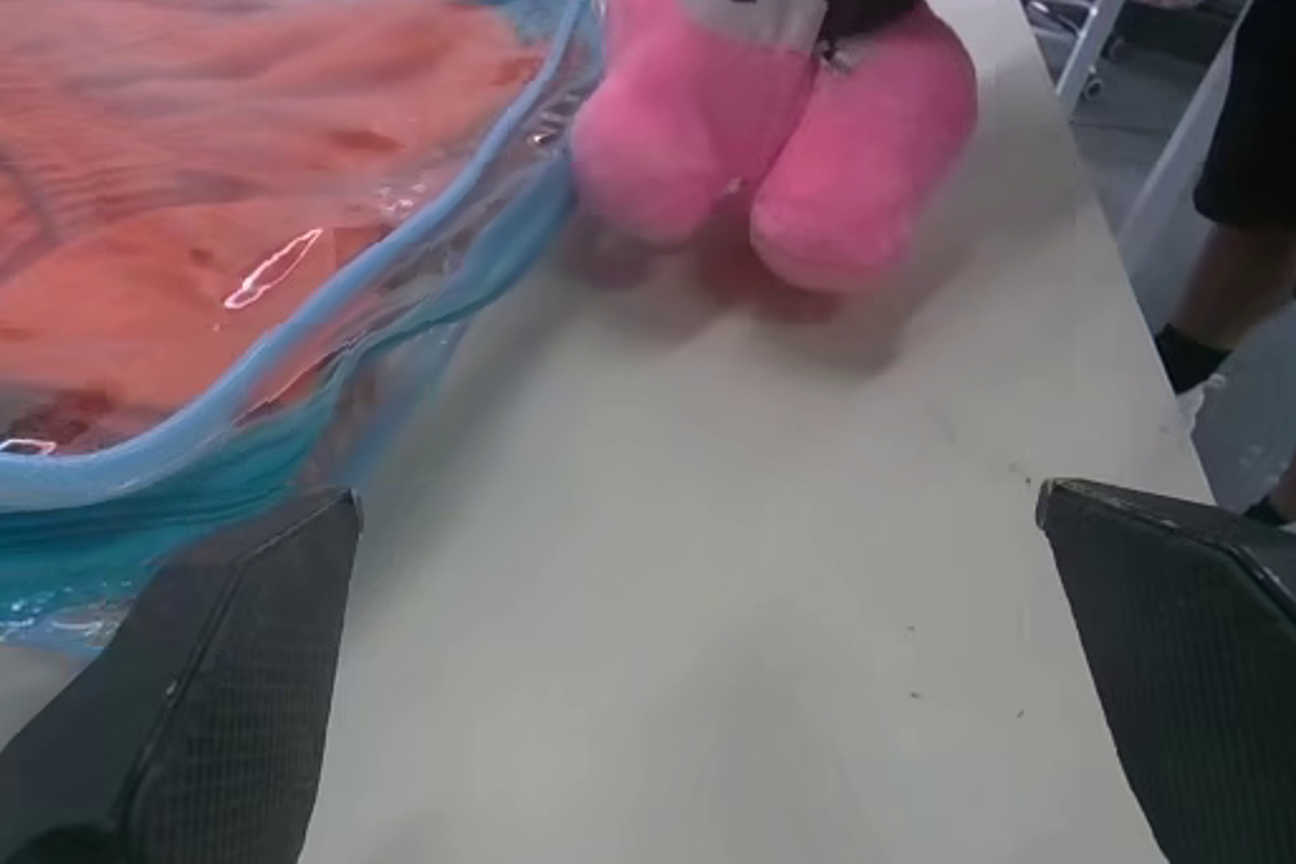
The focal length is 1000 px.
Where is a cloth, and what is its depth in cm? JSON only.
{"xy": [82, 160], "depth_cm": 17.3}
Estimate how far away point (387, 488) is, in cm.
16.6
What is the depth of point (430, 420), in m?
0.180
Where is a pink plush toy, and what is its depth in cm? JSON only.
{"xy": [723, 97], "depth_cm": 19.9}
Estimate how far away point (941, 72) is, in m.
0.205
